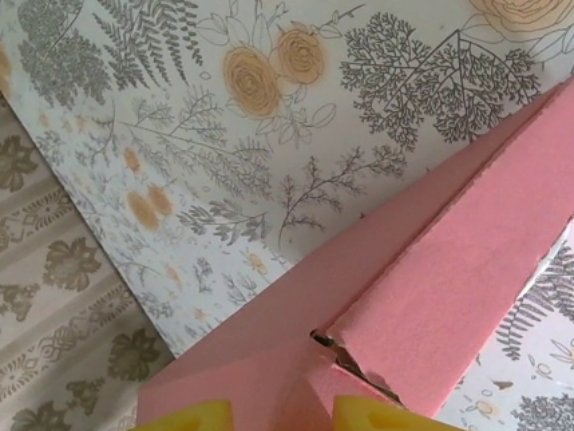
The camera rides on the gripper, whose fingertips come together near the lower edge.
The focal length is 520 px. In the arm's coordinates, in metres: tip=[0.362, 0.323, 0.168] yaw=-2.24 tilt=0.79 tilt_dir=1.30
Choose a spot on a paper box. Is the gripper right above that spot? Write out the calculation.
Paper box: at (390, 309)
Spot straight below the gripper: (369, 332)
Error right in the image: about -0.001 m
Error up in the image: about -0.001 m
Image right, in the arm's axes = (cos(yaw), sin(yaw)) = (cos(-2.24), sin(-2.24)) = (-0.620, -0.784)
Image up, in the arm's axes = (-sin(yaw), cos(yaw)) = (0.784, -0.620)
Move = error right * image right + error up * image up = -0.001 * (-0.620, -0.784) + (-0.001) * (0.784, -0.620) = (0.000, 0.001) m
Target = tip + move = (0.362, 0.323) + (0.000, 0.001) = (0.362, 0.324) m
Distance to move = sqrt(0.000^2 + 0.001^2) = 0.001 m
Lined up (within 0.02 m)? 0.001 < 0.02, so yes
